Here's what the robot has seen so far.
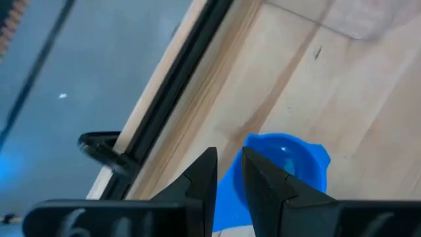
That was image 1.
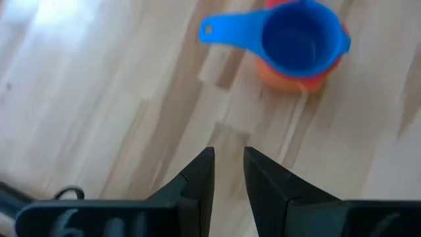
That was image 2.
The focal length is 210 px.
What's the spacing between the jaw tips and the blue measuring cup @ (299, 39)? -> Approx. 19.1 centimetres
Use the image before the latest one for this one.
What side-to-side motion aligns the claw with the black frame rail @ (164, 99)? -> Left 6.2 centimetres
